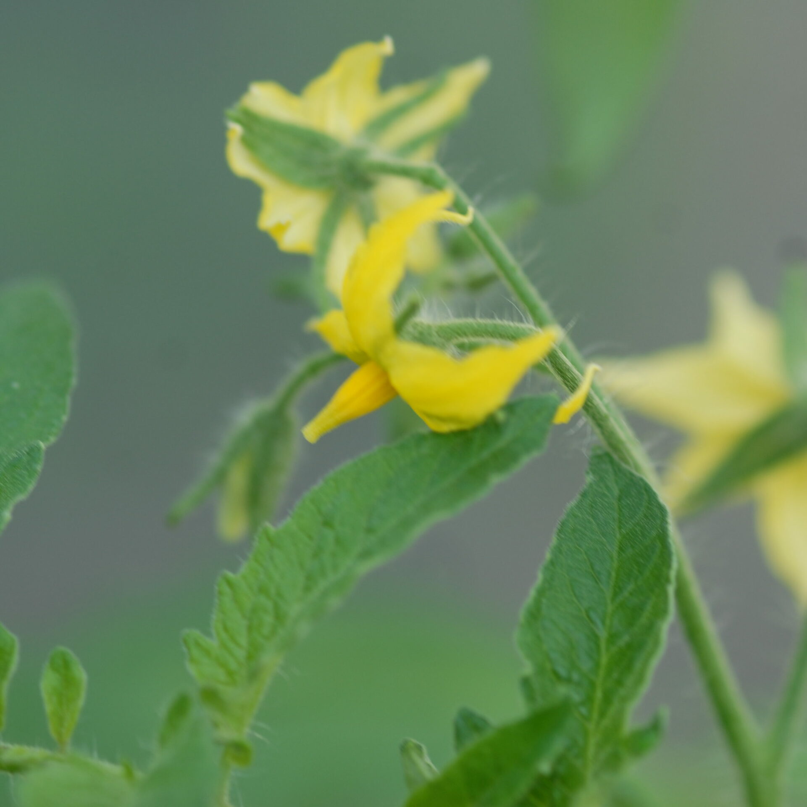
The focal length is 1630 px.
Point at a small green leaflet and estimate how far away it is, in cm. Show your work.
Pixel: (346, 548)
Endpoints: (194, 673), (553, 396)
Apparent size = √((553 - 194)² + (673 - 396)²) = 453 px
Real size ≈ 3.3 cm
Depth = focal length × real size / apparent size = 1630 × 3.3 / 453 = 11.9 cm
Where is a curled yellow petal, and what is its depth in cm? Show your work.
Pixel: (461, 378)
Endpoints: (398, 389), (548, 352)
Apparent size = √((548 - 398)² + (389 - 352)²) = 154 px
Real size ≈ 1.1 cm
Depth = focal length × real size / apparent size = 1630 × 1.1 / 154 = 11.6 cm
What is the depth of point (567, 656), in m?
0.121
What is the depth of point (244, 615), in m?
0.119
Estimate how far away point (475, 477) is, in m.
0.116
